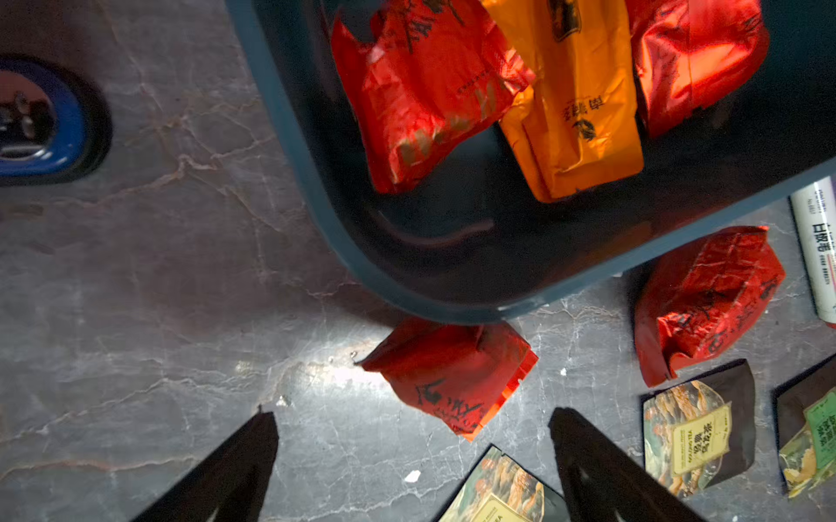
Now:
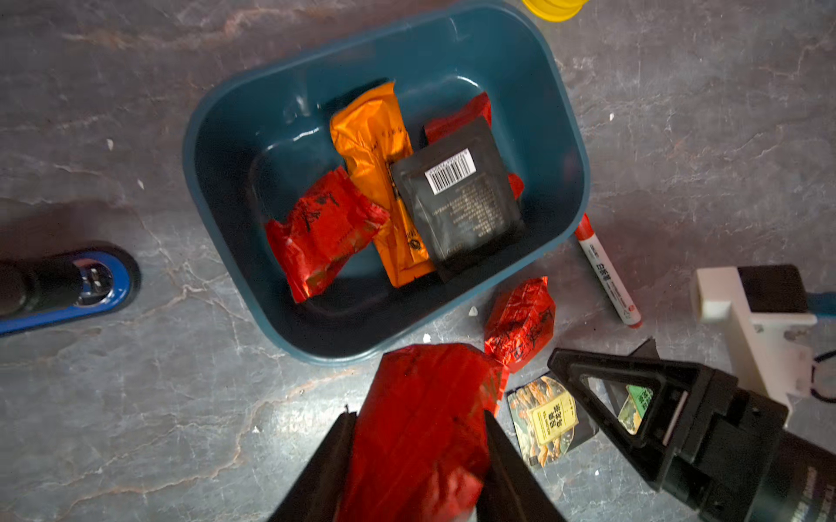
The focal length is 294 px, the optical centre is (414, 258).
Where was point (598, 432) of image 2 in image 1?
[751, 467]
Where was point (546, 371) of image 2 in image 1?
[700, 373]
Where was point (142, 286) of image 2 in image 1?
[112, 145]
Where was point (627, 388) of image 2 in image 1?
[805, 413]
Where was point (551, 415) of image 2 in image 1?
[699, 437]
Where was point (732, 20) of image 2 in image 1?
out of view
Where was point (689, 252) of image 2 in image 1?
out of view
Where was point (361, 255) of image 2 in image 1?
[470, 147]
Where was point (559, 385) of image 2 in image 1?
[717, 396]
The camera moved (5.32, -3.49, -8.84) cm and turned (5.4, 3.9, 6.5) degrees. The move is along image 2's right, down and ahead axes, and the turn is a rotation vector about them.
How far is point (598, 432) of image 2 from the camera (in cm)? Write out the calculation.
Same point in image 1: (751, 467)
Lens distortion: small, but non-square pixels can throw off triangulation
Depth ~ 30.5 cm
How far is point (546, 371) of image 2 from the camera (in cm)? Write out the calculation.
Same point in image 1: (700, 373)
Lens distortion: small
Without the rotation = (700, 373) rotated by (-5.4, -3.9, -6.5) degrees = (685, 366)
Disparity in x = 685 - 546 = 139 px
Pixels from centre = 685 - 414 = 271 px
Depth = (focal length * move right - pixels from centre * move ahead) / disparity = (294 * 5.32 - 271 * (-8.84)) / 139 = (1564.08 - (-2395.64)) / 139 = 3959.72 / 139 = 28.5 cm
